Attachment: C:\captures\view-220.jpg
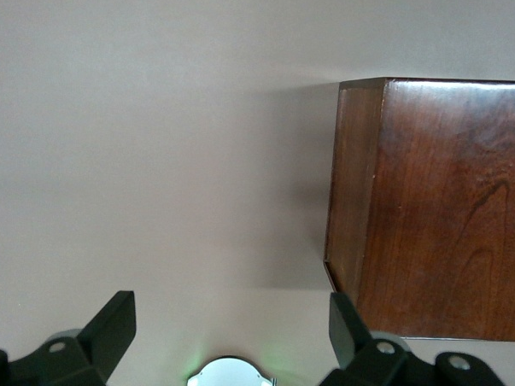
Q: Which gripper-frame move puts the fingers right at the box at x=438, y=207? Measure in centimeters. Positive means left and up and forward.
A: (-24, 1, 24)
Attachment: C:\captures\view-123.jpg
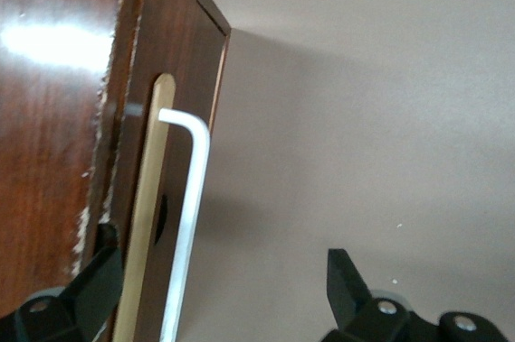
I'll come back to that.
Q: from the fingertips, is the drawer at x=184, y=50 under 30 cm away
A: Yes.
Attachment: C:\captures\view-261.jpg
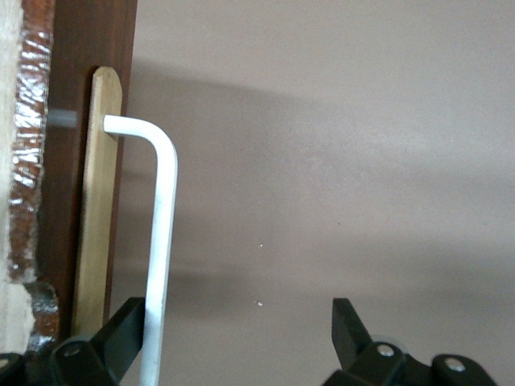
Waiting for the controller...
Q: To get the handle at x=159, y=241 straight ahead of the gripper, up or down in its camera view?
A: up
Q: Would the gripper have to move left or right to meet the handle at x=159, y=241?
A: left
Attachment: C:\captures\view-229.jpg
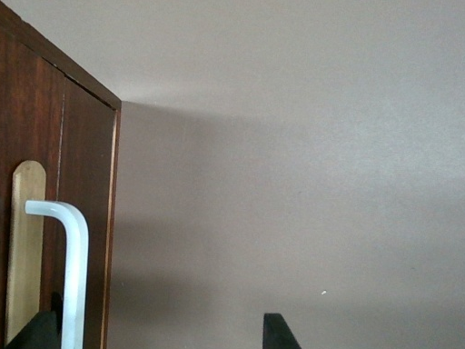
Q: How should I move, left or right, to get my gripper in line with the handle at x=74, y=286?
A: left
